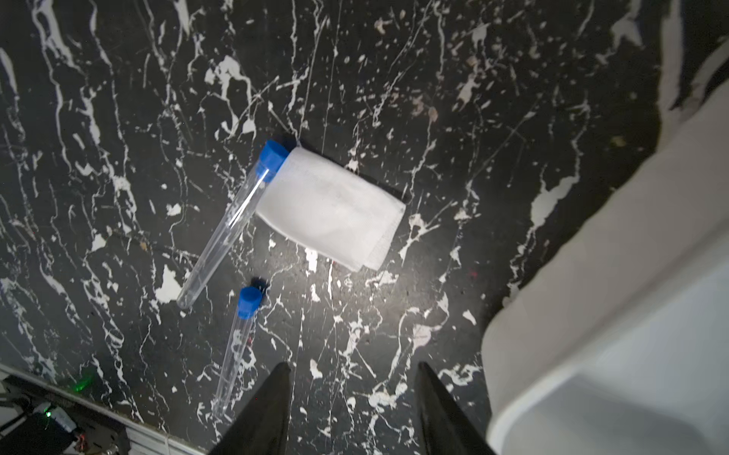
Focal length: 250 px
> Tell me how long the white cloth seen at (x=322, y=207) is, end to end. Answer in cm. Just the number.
8.2
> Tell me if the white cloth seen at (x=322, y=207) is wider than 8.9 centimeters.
no
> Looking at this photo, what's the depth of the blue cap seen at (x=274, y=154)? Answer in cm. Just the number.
14.6
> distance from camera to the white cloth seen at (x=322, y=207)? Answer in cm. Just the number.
15.9
